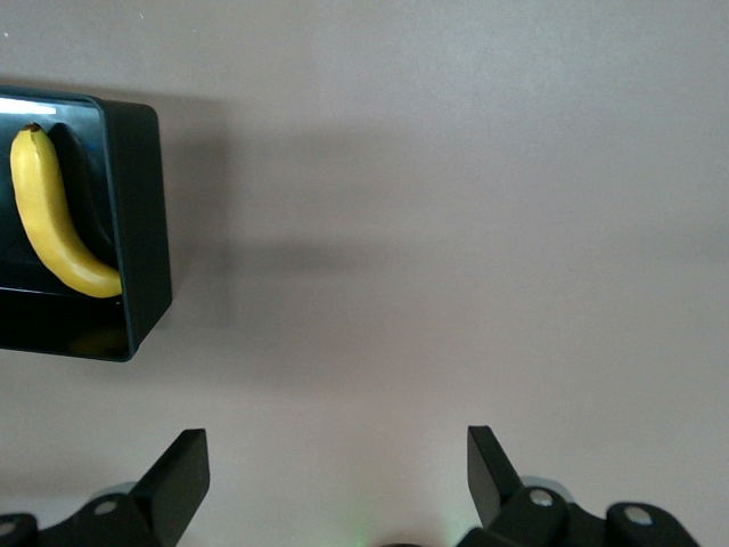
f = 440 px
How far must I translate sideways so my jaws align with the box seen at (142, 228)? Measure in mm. left 201 mm
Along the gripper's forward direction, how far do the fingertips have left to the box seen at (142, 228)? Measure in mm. ~268 mm
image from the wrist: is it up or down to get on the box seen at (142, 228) up
